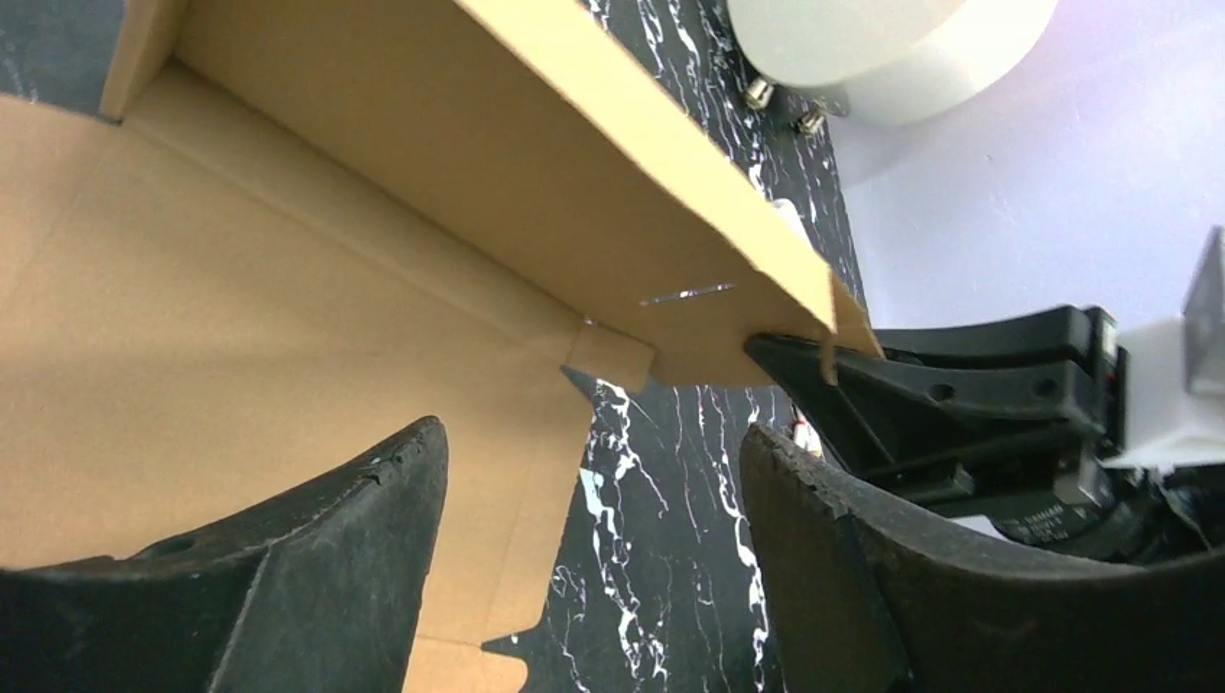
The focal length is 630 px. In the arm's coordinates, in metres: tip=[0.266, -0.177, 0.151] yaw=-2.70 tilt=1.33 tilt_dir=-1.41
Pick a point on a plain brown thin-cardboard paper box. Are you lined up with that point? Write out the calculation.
Plain brown thin-cardboard paper box: at (397, 194)
Where the gripper would land if lowered vertically: (323, 475)
Error right in the picture: about 0.008 m
Error up in the picture: about 0.120 m
Picture right, in the arm's axes = (cos(yaw), sin(yaw)) = (cos(-2.70), sin(-2.70)) = (-0.904, -0.427)
Picture up, in the arm's axes = (-sin(yaw), cos(yaw)) = (0.427, -0.904)
Move = error right * picture right + error up * picture up = 0.008 * (-0.904, -0.427) + 0.120 * (0.427, -0.904) = (0.044, -0.112) m
Goal = tip + move = (0.266, -0.177) + (0.044, -0.112) = (0.310, -0.289) m
Length of the move = sqrt(0.044^2 + (-0.112)^2) = 0.120 m
Lined up (within 0.02 m)? 0.120 >= 0.02, so no
